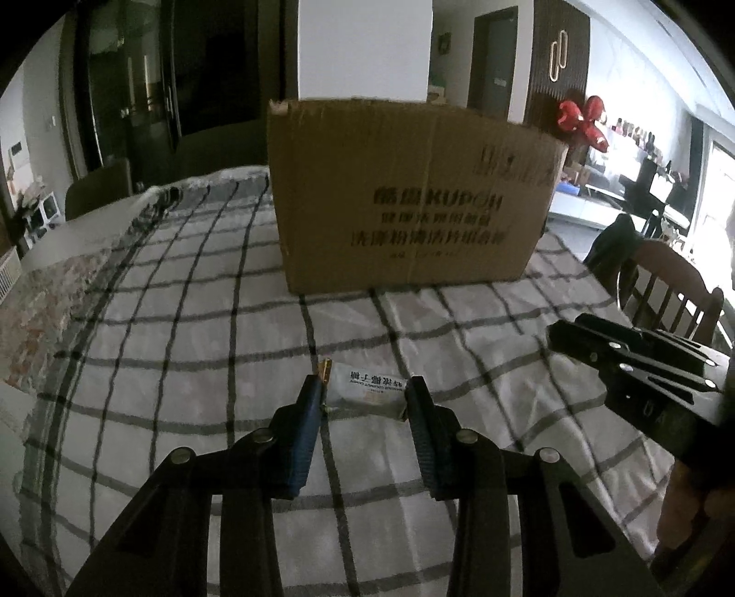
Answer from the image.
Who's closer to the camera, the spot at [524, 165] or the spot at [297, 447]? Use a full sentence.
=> Weighing the spot at [524, 165] against the spot at [297, 447] for camera distance, the nearer is the spot at [297, 447].
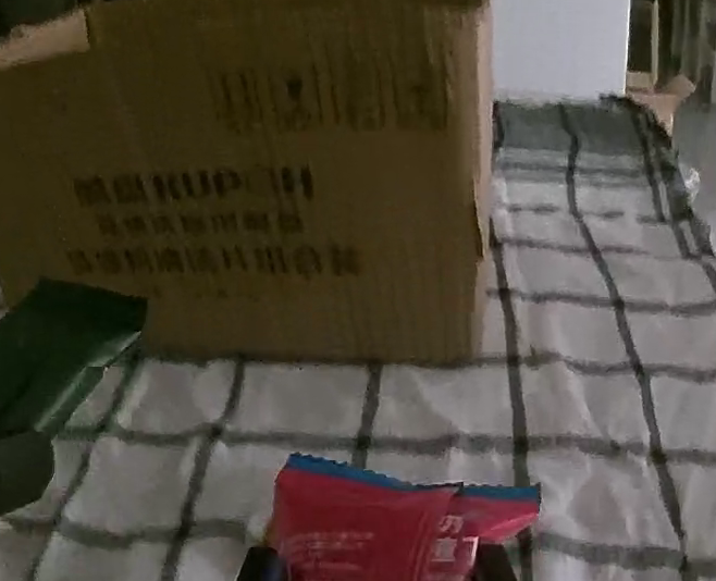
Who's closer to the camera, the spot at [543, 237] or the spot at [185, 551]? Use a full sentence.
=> Weighing the spot at [543, 237] against the spot at [185, 551] for camera distance, the nearer is the spot at [185, 551].
